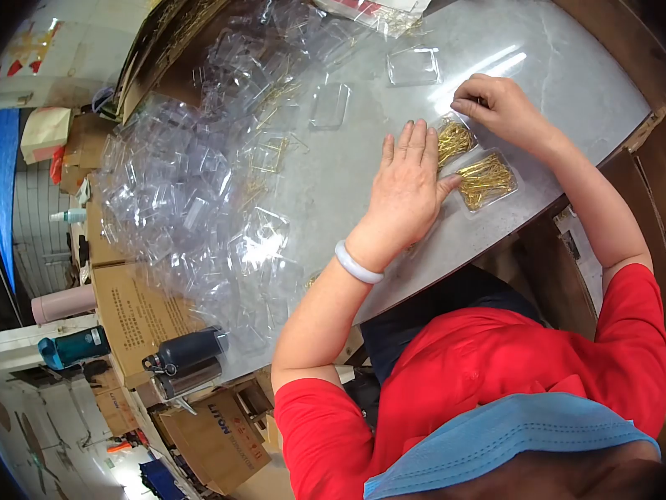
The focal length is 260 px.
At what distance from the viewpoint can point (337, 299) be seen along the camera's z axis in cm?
26.8

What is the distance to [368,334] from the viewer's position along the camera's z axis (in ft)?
1.731

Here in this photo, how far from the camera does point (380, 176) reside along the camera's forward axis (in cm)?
28.5

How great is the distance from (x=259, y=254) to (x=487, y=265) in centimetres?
85.4

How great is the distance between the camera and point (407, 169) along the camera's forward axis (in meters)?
0.270

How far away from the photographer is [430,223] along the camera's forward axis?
0.874 feet

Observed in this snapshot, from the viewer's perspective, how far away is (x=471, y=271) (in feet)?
1.646

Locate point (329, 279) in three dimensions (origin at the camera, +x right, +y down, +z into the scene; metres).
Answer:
(-0.004, 0.032, 0.277)

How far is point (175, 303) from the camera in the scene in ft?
1.839

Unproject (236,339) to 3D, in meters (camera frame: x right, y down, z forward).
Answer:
(-0.219, 0.201, 0.528)

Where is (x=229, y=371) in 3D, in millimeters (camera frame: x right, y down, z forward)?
(-266, 309, 565)

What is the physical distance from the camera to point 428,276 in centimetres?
32.6

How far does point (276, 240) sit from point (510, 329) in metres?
0.395

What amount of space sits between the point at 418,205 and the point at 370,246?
67 mm

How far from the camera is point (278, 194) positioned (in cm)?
44.1
